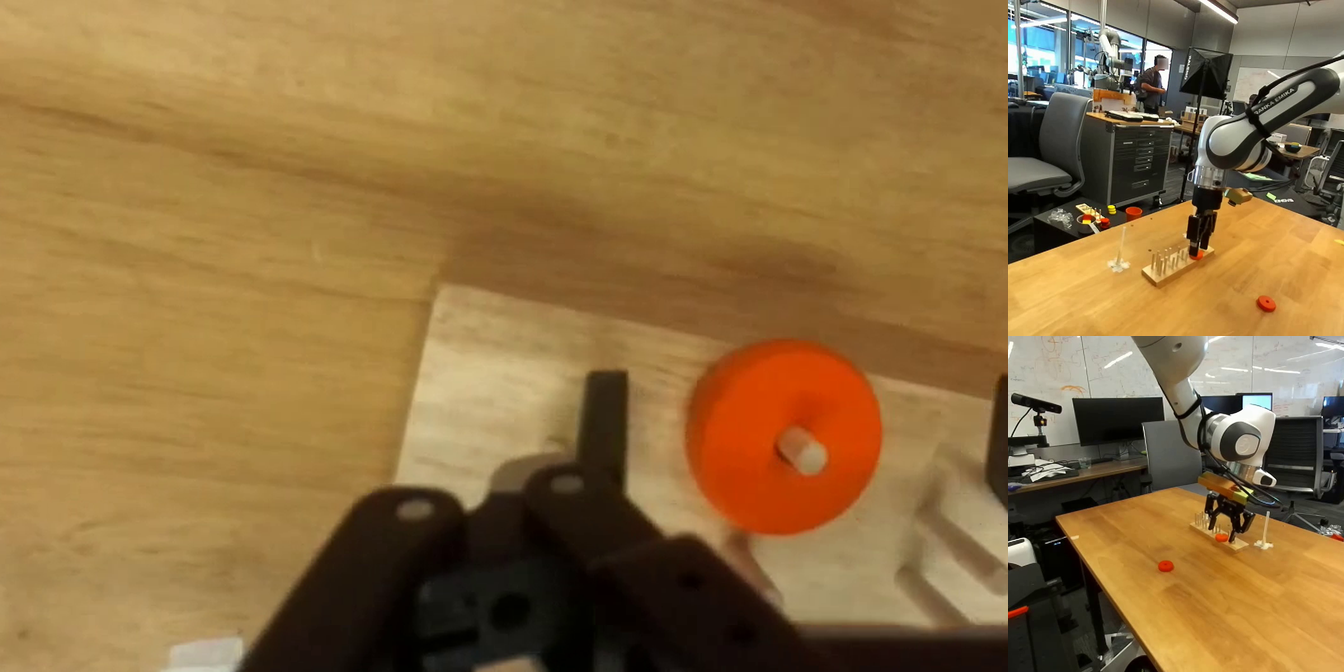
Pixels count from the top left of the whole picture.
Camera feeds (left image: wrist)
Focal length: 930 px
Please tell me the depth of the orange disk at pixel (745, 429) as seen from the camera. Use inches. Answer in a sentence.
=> The orange disk at pixel (745, 429) lies at roughly 6.4in from the camera.
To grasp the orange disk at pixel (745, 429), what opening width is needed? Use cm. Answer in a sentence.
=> From the image, the width of the orange disk at pixel (745, 429) is estimated at 3.6cm.
